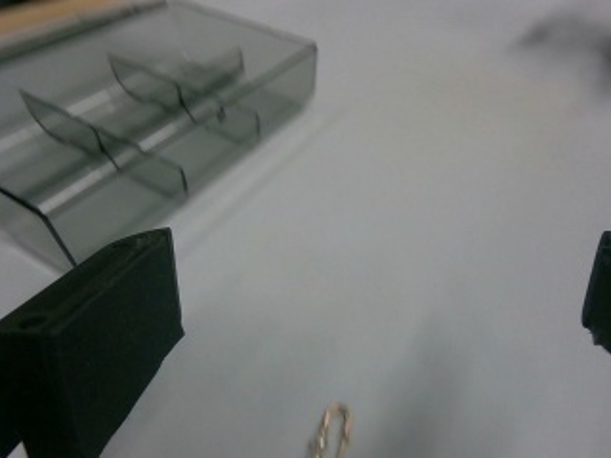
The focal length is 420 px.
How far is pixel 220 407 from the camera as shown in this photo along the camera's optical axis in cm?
15.6

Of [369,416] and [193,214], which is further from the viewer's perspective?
[193,214]

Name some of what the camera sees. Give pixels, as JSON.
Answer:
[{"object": "small ring", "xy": [331, 432]}]

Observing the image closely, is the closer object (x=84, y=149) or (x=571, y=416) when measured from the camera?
(x=571, y=416)

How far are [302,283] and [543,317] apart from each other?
0.370 ft

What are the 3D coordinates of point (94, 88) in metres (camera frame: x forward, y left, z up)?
(0.287, 0.139, 0.093)

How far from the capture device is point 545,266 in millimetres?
203

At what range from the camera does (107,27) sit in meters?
0.28

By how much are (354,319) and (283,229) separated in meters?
0.06

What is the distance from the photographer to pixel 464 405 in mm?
156

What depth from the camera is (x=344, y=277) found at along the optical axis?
0.20m

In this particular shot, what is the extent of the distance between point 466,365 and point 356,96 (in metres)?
0.21

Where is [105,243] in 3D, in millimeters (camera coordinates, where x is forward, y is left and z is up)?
(189, 86, -6)

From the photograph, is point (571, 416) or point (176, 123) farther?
point (176, 123)

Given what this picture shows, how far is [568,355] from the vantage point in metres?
0.17

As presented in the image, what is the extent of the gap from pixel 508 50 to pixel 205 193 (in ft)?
1.04

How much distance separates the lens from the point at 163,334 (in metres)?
0.09

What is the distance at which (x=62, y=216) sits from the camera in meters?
0.16
